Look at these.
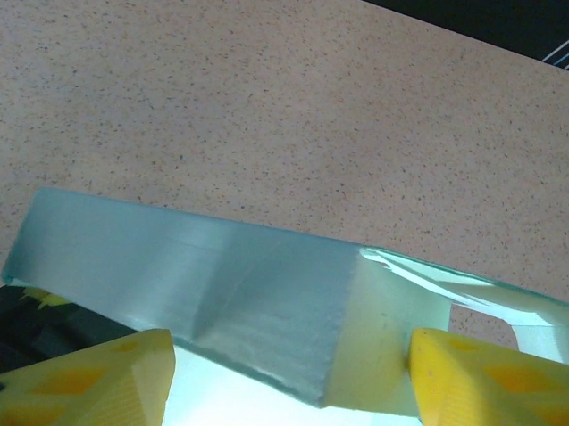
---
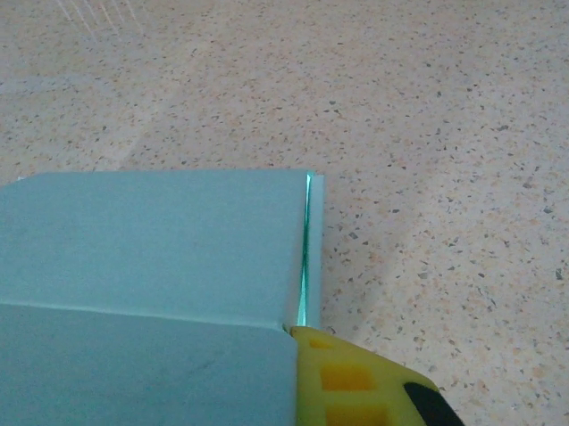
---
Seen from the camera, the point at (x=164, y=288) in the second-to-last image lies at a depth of 4.1 inches.
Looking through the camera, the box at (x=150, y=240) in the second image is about 4.6 inches away.
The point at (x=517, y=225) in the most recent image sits 7.1 inches from the camera.
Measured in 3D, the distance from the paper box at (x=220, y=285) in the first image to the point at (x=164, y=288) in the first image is 0.8 inches.
